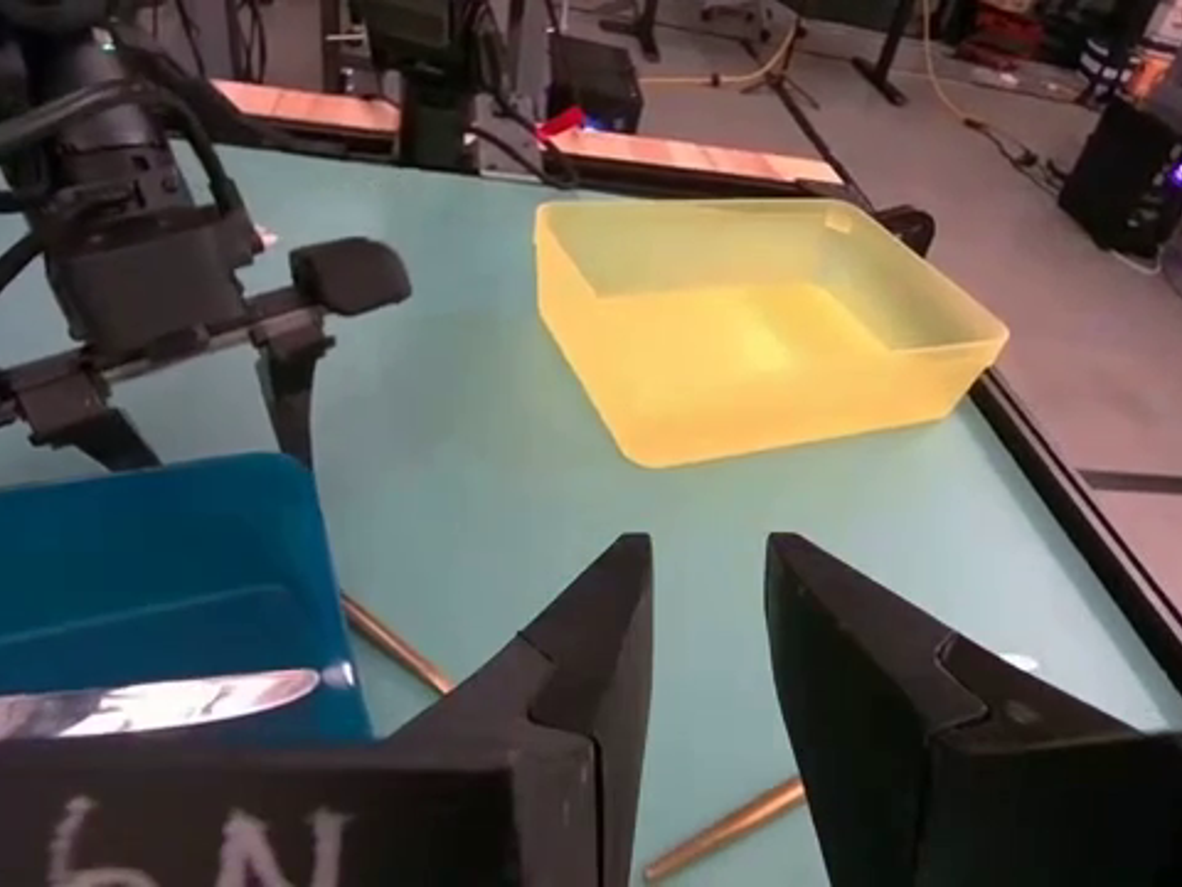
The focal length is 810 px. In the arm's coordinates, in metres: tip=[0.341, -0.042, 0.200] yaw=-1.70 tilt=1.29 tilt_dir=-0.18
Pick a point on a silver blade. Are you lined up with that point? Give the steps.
Silver blade: at (176, 703)
Going straight down, the gripper lands: below the picture
Offset right in the picture: about -0.145 m
Offset up in the picture: about 0.091 m
Picture right, in the arm's axes = (cos(yaw), sin(yaw)) = (cos(-1.70), sin(-1.70)) = (-0.129, -0.992)
Picture up, in the arm's axes = (-sin(yaw), cos(yaw)) = (0.992, -0.129)
Move = offset right * picture right + offset up * picture up = -0.145 * (-0.129, -0.992) + 0.091 * (0.992, -0.129) = (0.109, 0.132) m
New position = tip + move = (0.341, -0.042) + (0.109, 0.132) = (0.450, 0.090) m
Length of the move = sqrt(0.109^2 + 0.132^2) = 0.171 m
Lined up (within 0.02 m)? 0.171 >= 0.02, so no
